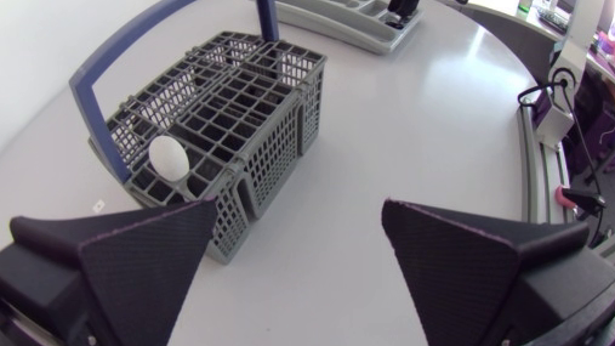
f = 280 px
<question>Point to a white spoon, then give the depth in centimeters. Write "absent" for anything that's not in the picture.</question>
<answer>(x=169, y=158), 16.4 centimeters</answer>
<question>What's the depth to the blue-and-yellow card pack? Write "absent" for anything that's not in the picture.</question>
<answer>absent</answer>
<question>Using depth, how far is pixel (x=380, y=107) from pixel (x=75, y=113)?</question>
<answer>Roughly 55.6 centimeters.</answer>
